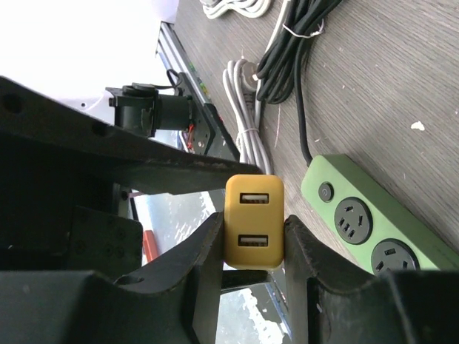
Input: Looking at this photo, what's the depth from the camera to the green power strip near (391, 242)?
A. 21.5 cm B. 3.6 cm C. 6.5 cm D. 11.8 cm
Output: A. 21.5 cm
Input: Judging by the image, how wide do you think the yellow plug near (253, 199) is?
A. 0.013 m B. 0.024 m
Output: B. 0.024 m
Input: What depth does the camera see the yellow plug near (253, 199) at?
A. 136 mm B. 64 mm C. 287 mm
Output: A. 136 mm
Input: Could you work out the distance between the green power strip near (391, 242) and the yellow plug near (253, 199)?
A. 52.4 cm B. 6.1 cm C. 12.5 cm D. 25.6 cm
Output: C. 12.5 cm
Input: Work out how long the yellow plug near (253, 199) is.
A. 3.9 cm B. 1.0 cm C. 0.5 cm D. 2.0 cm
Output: A. 3.9 cm
